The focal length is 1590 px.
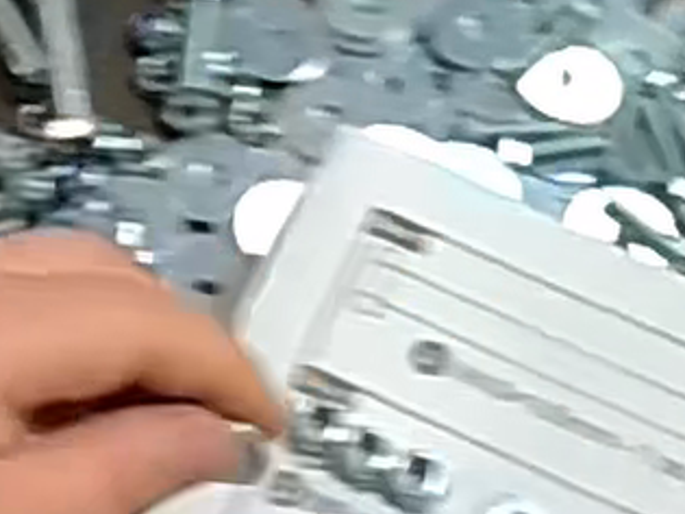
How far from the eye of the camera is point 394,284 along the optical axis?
1.312 feet

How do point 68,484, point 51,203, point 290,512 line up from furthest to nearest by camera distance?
point 51,203, point 290,512, point 68,484

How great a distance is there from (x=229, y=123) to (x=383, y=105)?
0.146ft

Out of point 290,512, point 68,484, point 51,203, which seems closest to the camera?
point 68,484

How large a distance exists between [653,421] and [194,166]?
0.464ft

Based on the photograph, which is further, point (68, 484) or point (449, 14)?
point (449, 14)

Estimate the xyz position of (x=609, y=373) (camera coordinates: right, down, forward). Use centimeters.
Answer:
(6.6, 2.9, 39.9)

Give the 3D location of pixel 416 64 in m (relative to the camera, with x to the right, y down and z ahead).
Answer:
(0.021, -0.055, 0.458)

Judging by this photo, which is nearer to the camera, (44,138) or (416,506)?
(416,506)

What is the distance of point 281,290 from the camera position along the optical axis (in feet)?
1.306

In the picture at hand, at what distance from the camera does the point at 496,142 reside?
442mm

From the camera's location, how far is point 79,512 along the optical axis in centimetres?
27.1

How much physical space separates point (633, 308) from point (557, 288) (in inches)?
0.79

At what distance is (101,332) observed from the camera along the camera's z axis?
0.893 feet

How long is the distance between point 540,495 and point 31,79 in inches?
6.91

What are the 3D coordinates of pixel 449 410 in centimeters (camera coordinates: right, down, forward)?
(2.6, 3.7, 38.8)

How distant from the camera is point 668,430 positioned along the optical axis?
1.290ft

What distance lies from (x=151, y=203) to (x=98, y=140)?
24 mm

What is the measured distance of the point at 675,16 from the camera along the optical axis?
18.58 inches

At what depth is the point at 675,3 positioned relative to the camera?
1.554 ft

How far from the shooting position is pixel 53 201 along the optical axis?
0.429 meters

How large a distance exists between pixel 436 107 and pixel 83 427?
0.203 meters

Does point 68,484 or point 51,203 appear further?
point 51,203
